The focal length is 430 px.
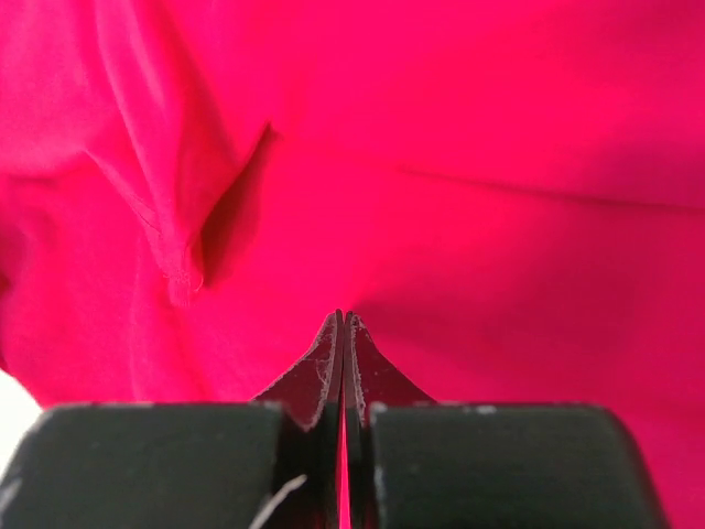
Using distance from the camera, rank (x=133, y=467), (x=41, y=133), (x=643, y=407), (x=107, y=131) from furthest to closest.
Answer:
(x=41, y=133)
(x=107, y=131)
(x=643, y=407)
(x=133, y=467)

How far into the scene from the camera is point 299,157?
0.166 meters

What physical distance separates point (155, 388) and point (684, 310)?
0.644 feet

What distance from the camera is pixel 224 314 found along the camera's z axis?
17.6 centimetres

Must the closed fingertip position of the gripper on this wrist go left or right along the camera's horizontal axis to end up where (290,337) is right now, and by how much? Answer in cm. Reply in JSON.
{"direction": "left", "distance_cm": 2.1}

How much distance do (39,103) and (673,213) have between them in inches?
10.79

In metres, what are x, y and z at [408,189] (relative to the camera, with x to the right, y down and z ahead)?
(0.019, -0.026, 0.144)

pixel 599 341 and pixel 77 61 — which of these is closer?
pixel 599 341

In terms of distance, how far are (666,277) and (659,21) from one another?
0.070m

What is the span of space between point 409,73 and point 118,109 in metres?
0.132

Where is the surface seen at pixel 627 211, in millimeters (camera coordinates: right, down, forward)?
(81, -16, 125)

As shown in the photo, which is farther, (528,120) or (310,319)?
(310,319)

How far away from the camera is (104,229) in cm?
21.3

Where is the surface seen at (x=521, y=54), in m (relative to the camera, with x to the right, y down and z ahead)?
(0.053, -0.065, 0.131)

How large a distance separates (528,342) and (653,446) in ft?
0.151

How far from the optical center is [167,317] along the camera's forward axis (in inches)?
7.40

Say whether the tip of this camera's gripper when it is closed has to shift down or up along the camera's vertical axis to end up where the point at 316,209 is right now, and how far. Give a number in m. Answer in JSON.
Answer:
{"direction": "up", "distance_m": 0.042}

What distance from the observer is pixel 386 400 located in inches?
3.09

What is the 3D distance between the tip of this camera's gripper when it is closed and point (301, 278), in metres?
0.028

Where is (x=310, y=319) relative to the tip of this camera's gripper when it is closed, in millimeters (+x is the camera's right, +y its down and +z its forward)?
(-13, -1, 14)

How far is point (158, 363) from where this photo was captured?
0.615 ft

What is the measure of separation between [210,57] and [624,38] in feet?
0.465

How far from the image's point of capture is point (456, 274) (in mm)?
139

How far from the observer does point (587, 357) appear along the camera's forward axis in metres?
0.130

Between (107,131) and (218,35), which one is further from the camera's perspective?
(107,131)

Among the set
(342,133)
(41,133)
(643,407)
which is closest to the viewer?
(643,407)

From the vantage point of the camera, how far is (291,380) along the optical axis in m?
0.090
